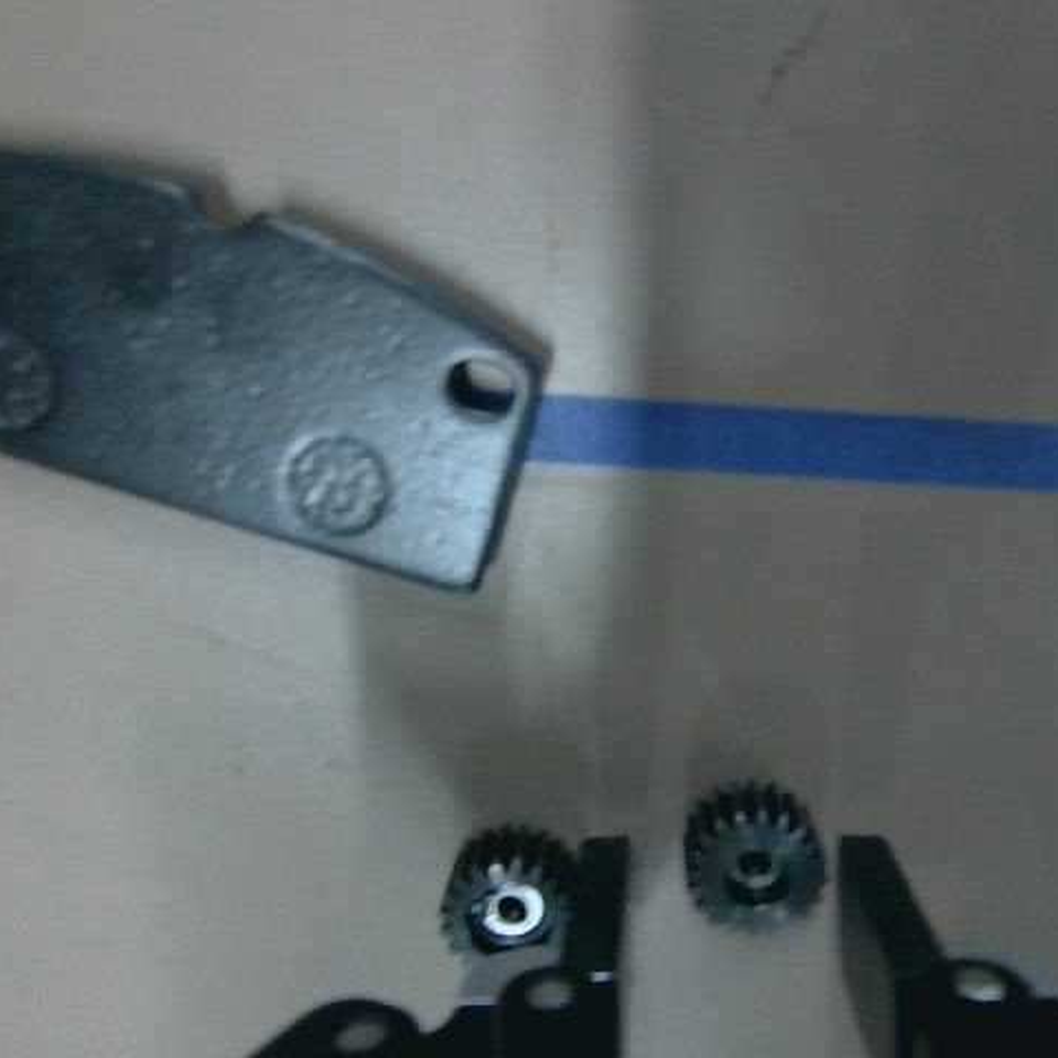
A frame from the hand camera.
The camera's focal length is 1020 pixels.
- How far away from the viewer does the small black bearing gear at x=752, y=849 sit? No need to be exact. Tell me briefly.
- Approximately 6 inches.
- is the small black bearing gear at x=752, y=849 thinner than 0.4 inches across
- No
